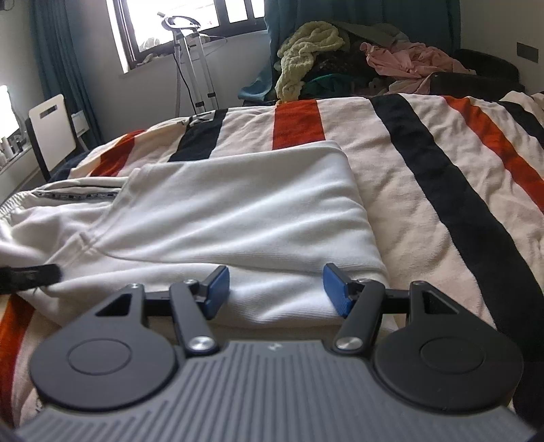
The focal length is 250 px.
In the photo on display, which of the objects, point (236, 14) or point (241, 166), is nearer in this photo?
point (241, 166)

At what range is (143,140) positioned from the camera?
535 mm

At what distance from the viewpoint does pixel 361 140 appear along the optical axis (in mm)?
409

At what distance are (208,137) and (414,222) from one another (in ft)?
1.47

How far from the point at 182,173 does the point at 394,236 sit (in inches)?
9.75

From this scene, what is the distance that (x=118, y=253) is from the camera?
0.674 feet

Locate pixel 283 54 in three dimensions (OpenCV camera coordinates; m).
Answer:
(0.030, -0.897, 1.233)

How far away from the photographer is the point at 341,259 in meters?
0.16

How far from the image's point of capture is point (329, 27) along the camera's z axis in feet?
3.68

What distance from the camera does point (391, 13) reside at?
113.9 cm

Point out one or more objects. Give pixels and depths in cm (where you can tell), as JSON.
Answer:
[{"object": "white garment", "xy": [217, 217]}, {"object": "striped blanket", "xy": [424, 190], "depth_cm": 30.0}]

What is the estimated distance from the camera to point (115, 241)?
21.2 cm

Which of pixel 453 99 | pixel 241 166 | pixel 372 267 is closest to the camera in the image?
pixel 372 267

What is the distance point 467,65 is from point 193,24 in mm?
1800

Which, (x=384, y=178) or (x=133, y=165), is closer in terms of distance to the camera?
(x=384, y=178)

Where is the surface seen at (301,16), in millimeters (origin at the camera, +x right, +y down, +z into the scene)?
(138, -1182, 1181)

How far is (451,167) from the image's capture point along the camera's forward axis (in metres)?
0.33

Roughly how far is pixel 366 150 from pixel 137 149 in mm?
501
